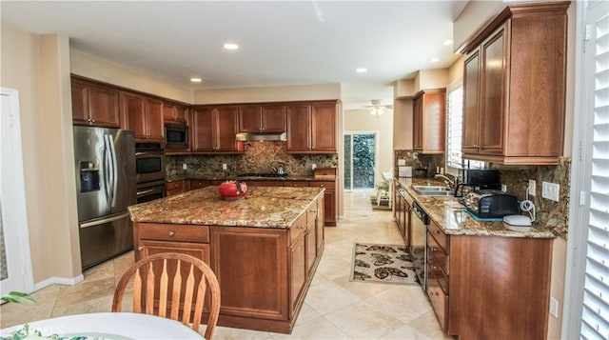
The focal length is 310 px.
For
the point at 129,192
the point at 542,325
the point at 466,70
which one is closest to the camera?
the point at 542,325

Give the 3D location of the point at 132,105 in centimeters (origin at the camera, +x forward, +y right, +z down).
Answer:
(440, -247, -93)

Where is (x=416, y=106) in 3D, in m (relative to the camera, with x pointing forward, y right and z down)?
(5.27, 1.93, -1.10)

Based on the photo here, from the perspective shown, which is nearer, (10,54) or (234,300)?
(234,300)

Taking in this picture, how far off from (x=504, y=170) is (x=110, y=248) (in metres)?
4.52

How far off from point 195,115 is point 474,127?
502cm

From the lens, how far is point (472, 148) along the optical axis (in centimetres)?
256

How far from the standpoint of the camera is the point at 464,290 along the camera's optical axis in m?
2.14

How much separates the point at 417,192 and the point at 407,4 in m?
2.12

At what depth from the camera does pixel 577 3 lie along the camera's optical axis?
70.6 inches

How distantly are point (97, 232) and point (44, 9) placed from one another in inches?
94.5

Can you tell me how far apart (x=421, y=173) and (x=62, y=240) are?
17.0 feet

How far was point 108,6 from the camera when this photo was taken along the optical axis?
2484 millimetres

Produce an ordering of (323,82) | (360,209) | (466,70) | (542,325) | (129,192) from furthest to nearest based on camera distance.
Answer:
(360,209)
(323,82)
(129,192)
(466,70)
(542,325)

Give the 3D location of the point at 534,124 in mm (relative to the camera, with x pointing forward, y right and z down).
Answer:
(2000, 1501, -298)

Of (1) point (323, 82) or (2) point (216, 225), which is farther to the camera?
(1) point (323, 82)

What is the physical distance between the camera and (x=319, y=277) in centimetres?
335

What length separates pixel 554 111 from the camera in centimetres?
195

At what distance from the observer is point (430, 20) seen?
2812 millimetres

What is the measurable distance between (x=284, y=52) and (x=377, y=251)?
113 inches

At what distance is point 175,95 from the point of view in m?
5.52

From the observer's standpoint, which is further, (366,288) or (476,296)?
(366,288)

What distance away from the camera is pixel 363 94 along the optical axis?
6.81 meters
